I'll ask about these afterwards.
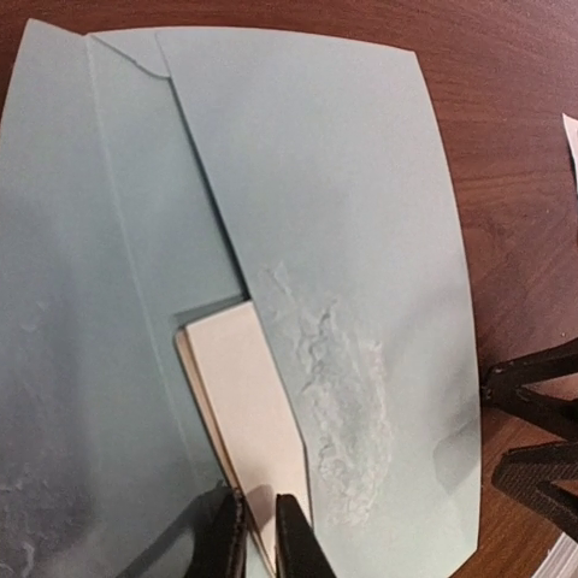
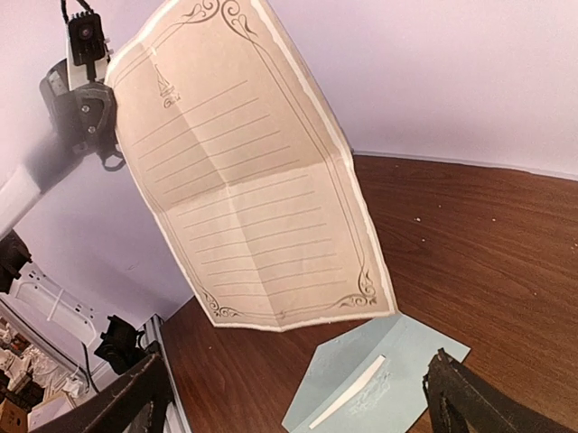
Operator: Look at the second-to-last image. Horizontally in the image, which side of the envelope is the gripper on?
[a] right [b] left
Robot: a
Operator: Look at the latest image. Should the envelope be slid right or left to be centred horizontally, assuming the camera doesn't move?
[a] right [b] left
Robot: b
